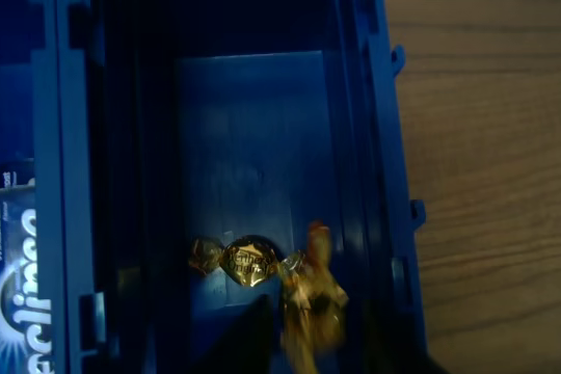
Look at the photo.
What is the fingertip distance to the blue three-compartment tray at (365, 156)? Reply in plain English.
=> Roughly 5.1cm.
hmm, the blue candy pack at (6, 271)... left of my hand or right? Reply in plain English.
=> From what I can see, left.
How far forward until the jaws are level with the blue candy pack at (6, 271)? Reply in plain English.
=> Approx. 1.8cm.
